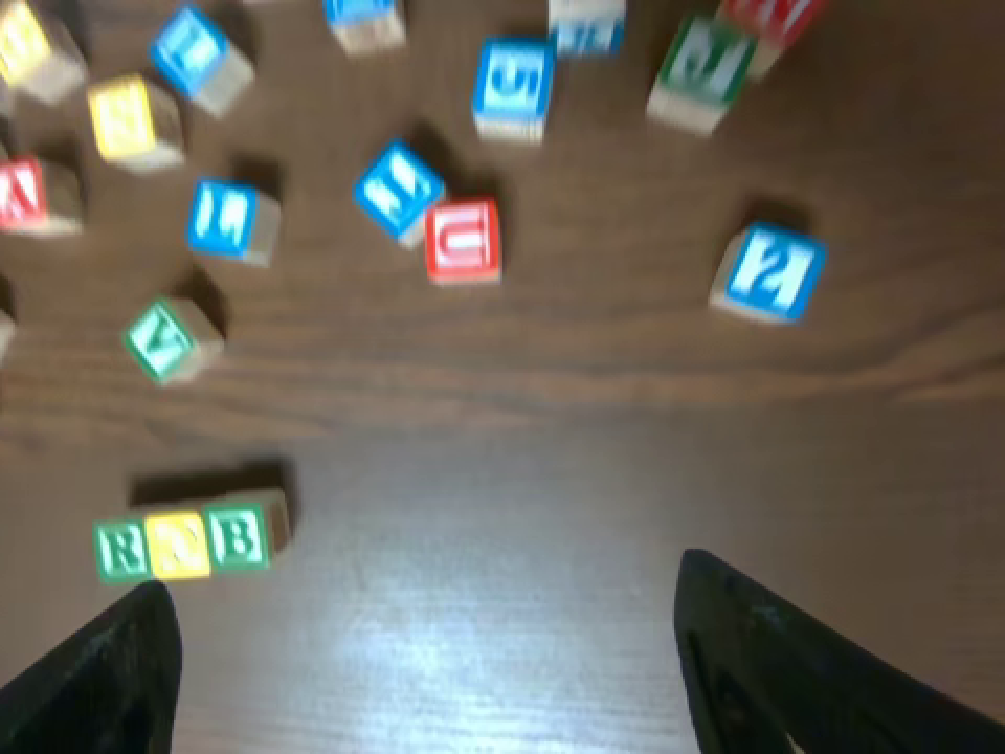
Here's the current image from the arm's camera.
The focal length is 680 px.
[request] To slide the green block at (120, 535) to the horizontal centre of the photo, which way should it move, left or right?
[reply] right
[request] Suppose the image is a map with north at the bottom. Is the green block at (120, 535) north of the pale yellow-faced cube at (132, 107)?
[reply] yes
[request] If the pale yellow-faced cube at (132, 107) were knocked straight sideways toward the closer of the photo's left and right edges, which edge would it head for, right or left?
[reply] left
[request] If the photo is trimmed a little at a time from the top, which of the pale yellow-faced cube at (132, 107) or the green block at (120, 535) gets cut off first?
[reply] the pale yellow-faced cube
